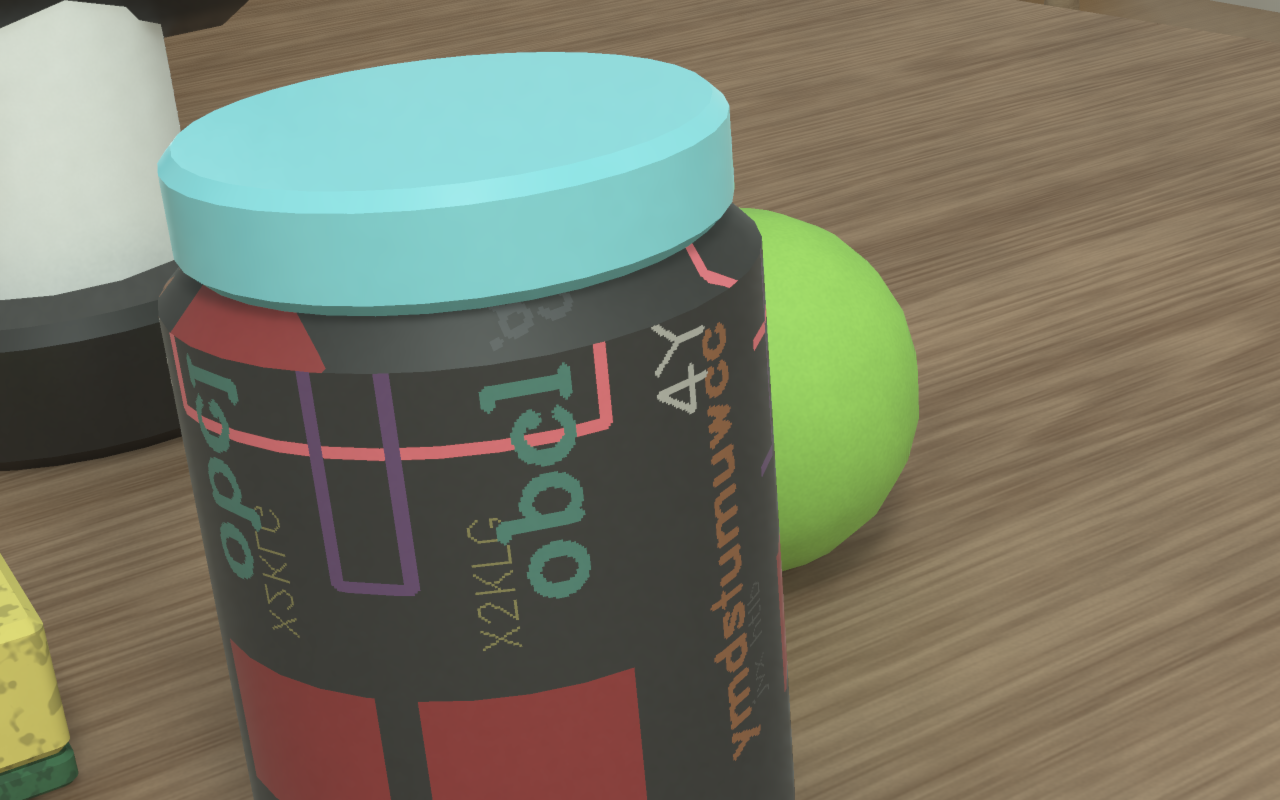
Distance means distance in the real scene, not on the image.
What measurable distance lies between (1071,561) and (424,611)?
169mm

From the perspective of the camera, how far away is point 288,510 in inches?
8.61

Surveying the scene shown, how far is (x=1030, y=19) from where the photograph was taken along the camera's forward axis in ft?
2.630

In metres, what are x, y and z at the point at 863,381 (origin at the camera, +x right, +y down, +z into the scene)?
(0.039, -0.003, 0.321)

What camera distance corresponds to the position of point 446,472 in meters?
0.211

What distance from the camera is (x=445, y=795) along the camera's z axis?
229mm

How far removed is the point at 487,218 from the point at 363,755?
0.238ft

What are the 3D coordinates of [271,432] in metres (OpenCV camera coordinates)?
(-0.044, 0.004, 0.215)

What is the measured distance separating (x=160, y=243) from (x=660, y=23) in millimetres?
452

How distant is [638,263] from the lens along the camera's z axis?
0.214 meters

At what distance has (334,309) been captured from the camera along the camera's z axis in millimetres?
209

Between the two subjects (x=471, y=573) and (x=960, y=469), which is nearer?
(x=471, y=573)

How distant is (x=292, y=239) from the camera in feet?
0.677

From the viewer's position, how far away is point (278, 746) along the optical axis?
240 millimetres

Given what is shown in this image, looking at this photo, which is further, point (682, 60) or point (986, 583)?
point (682, 60)

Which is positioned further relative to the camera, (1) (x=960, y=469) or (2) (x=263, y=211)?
(1) (x=960, y=469)

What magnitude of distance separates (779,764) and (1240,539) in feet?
0.446
